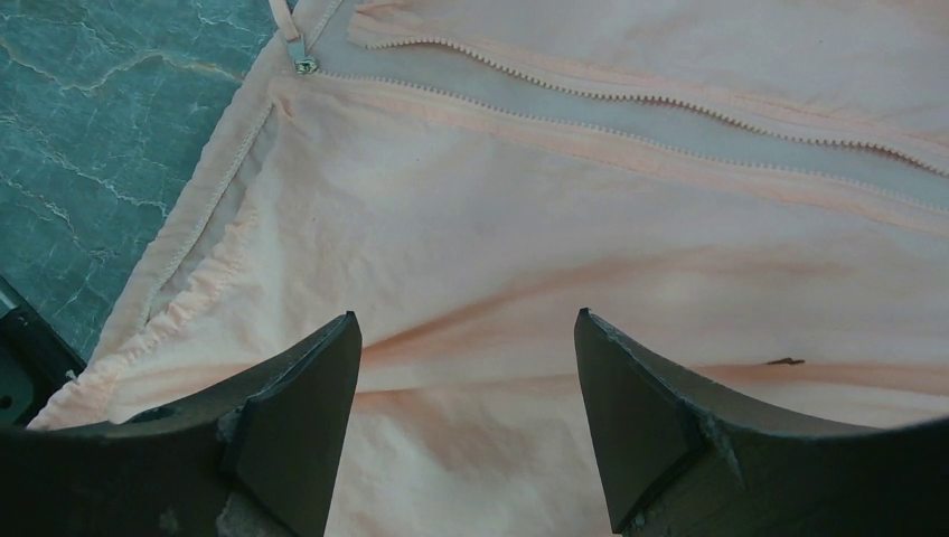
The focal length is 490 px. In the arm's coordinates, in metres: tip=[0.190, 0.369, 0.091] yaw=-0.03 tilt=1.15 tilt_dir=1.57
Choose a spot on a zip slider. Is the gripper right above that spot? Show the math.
Zip slider: pixel (304, 62)
Spot straight below the gripper: (478, 345)
Gap right in the picture ≈ -0.095 m
Gap up in the picture ≈ 0.155 m
Picture right, in the arm's axes = (cos(yaw), sin(yaw)) = (cos(-0.03), sin(-0.03)) = (1.000, -0.030)
Picture up, in the arm's axes = (-sin(yaw), cos(yaw)) = (0.030, 1.000)
Move = gap right × picture right + gap up × picture up = -0.095 × (1.000, -0.030) + 0.155 × (0.030, 1.000) = (-0.090, 0.158) m
Target = tip + move = (0.190, 0.369) + (-0.090, 0.158) = (0.100, 0.527) m
Length of the move = √((-0.090)² + 0.158²) = 0.182 m
Lined up (within 0.02 m)? 0.182 ≥ 0.02, so no
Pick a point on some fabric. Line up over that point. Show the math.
Fabric: pixel (430, 212)
Spot straight below the gripper: (478, 345)
Gap right in the picture ≈ -0.024 m
Gap up in the picture ≈ 0.066 m
Picture right, in the arm's axes = (cos(yaw), sin(yaw)) = (cos(-0.03), sin(-0.03)) = (1.000, -0.030)
Picture up, in the arm's axes = (-sin(yaw), cos(yaw)) = (0.030, 1.000)
Move = gap right × picture right + gap up × picture up = -0.024 × (1.000, -0.030) + 0.066 × (0.030, 1.000) = (-0.022, 0.067) m
Target = tip + move = (0.190, 0.369) + (-0.022, 0.067) = (0.168, 0.436) m
Length of the move = √((-0.022)² + 0.067²) = 0.071 m
Lined up before moving (within 0.02 m)? 0.071 ≥ 0.02, so no
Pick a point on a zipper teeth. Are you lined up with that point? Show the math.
Zipper teeth: pixel (644, 97)
Spot straight below the gripper: (478, 345)
Gap right in the picture ≈ 0.084 m
Gap up in the picture ≈ 0.126 m
Picture right, in the arm's axes = (cos(yaw), sin(yaw)) = (cos(-0.03), sin(-0.03)) = (1.000, -0.030)
Picture up, in the arm's axes = (-sin(yaw), cos(yaw)) = (0.030, 1.000)
Move = gap right × picture right + gap up × picture up = 0.084 × (1.000, -0.030) + 0.126 × (0.030, 1.000) = (0.088, 0.123) m
Target = tip + move = (0.190, 0.369) + (0.088, 0.123) = (0.278, 0.492) m
Length of the move = √(0.088² + 0.123²) = 0.151 m
Lined up (within 0.02 m)? 0.151 ≥ 0.02, so no
